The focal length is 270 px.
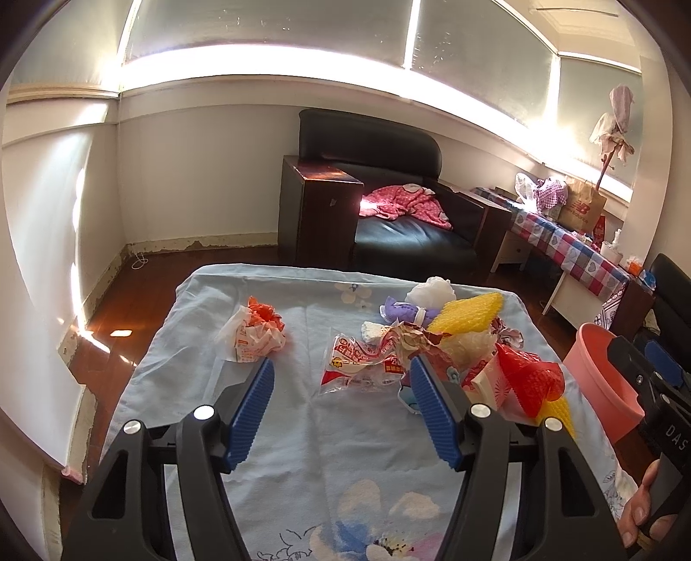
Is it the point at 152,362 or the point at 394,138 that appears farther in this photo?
the point at 394,138

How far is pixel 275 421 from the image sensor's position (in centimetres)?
19.1

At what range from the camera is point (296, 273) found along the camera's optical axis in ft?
1.146

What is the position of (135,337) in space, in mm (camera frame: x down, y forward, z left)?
(158, 740, 753)

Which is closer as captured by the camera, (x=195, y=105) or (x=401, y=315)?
(x=401, y=315)

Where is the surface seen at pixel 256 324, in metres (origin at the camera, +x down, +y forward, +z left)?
(0.028, 0.230, 0.078)

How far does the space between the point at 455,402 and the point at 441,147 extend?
5.597ft

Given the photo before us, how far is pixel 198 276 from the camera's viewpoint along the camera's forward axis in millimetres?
306

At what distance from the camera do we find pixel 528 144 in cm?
149.4

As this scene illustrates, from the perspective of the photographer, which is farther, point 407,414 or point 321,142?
point 321,142

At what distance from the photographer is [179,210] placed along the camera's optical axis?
116.6 centimetres

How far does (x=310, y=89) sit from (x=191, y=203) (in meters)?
0.828

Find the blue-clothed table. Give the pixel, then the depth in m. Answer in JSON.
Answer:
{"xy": [302, 453], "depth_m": 0.171}

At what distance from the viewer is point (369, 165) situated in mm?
1174

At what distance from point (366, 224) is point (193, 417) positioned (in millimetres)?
930

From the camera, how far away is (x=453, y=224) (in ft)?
3.605

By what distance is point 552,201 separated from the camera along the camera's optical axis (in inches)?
49.83

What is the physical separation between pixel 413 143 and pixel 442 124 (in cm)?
32.1
